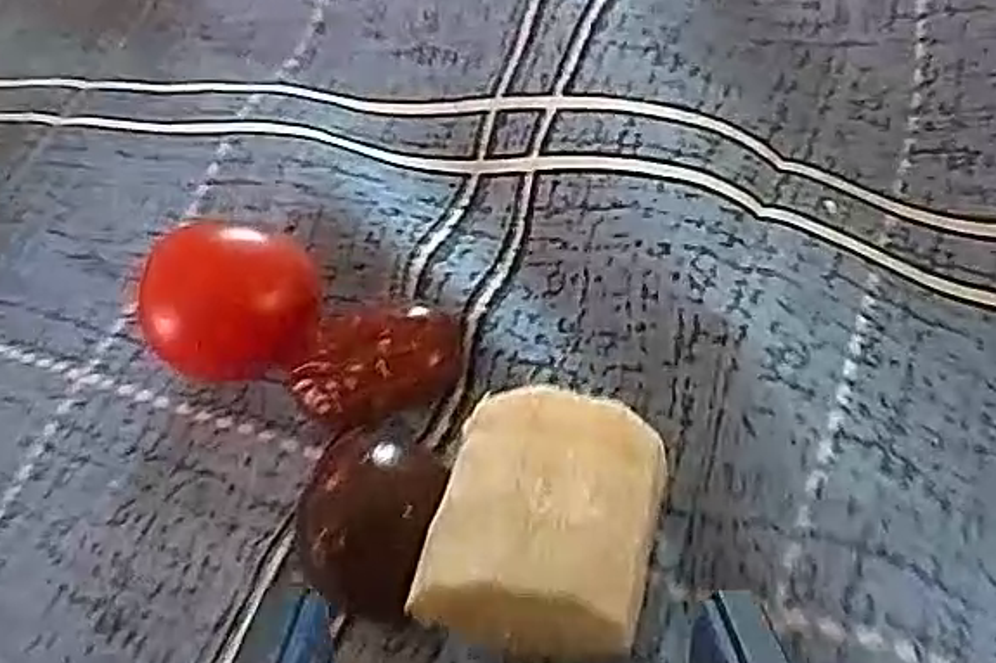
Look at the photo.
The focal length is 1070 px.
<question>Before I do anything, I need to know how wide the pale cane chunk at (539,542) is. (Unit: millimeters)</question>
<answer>30 millimeters</answer>
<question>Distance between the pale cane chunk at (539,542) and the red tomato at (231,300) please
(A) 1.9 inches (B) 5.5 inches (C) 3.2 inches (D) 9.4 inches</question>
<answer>(C) 3.2 inches</answer>
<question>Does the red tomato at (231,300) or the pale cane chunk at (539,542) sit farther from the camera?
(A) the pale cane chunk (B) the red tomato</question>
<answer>(B) the red tomato</answer>
